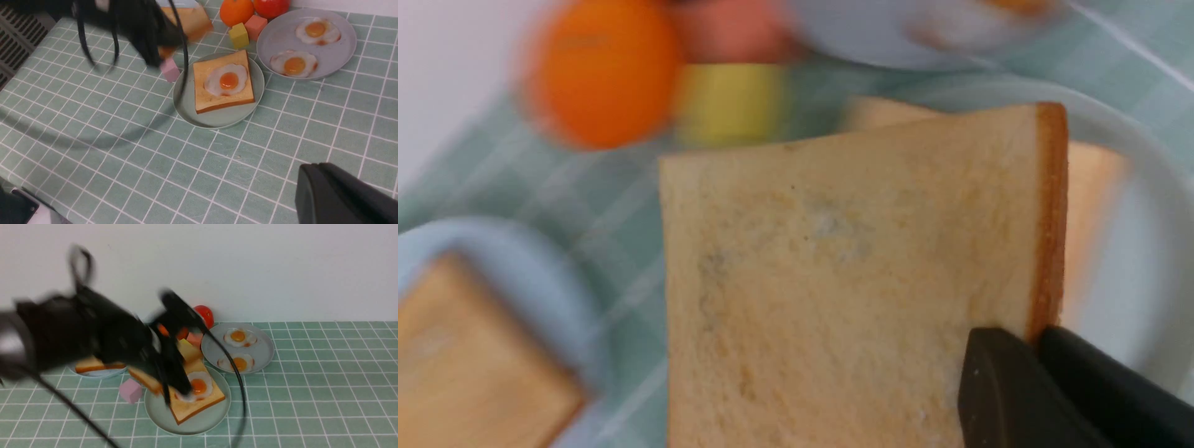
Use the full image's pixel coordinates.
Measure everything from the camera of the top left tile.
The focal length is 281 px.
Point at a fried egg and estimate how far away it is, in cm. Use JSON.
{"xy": [228, 80], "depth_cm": 56.1}
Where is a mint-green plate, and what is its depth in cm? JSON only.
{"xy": [214, 121], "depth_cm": 55.9}
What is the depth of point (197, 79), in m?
0.581
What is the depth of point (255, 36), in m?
0.631
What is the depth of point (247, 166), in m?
0.495
